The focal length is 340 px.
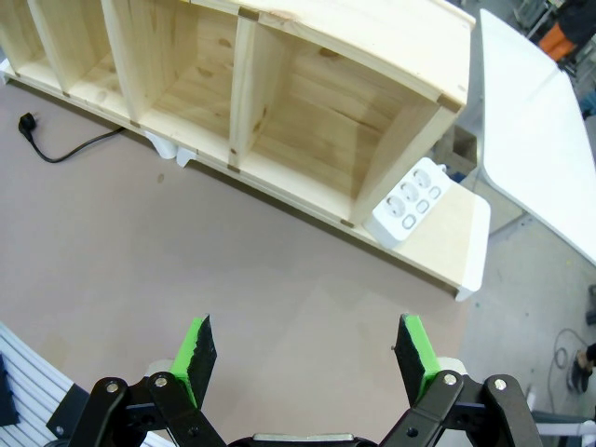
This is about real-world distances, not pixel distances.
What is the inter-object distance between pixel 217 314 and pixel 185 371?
387 millimetres

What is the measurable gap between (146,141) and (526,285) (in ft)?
6.86

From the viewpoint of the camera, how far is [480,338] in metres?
1.51

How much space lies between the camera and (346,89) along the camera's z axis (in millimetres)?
502

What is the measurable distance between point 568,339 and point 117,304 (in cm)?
247.5

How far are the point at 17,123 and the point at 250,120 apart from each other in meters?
0.55

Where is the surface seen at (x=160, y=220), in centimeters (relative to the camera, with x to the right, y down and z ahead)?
(-21.8, -1.8, 50.4)

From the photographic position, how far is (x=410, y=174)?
54.3 cm

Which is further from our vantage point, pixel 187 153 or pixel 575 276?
pixel 575 276

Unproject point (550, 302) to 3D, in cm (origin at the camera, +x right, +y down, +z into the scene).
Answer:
(163.6, 45.6, 171.9)

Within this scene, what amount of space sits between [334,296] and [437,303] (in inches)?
7.54

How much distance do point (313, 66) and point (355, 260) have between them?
0.32 metres

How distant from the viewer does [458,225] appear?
55.8 centimetres

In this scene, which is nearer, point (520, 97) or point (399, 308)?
point (399, 308)

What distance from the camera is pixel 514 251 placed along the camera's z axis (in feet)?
5.83

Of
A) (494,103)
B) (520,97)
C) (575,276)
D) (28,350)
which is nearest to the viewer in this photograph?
(28,350)

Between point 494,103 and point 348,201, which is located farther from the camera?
point 494,103

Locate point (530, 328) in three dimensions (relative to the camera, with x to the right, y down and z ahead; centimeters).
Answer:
(137.3, 57.1, 160.8)

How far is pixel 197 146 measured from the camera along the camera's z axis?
487 mm

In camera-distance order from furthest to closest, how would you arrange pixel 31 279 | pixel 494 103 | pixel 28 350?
1. pixel 494 103
2. pixel 28 350
3. pixel 31 279

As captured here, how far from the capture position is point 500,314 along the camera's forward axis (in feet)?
5.22

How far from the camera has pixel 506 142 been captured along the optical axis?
0.80 metres

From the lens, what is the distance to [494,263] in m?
1.71
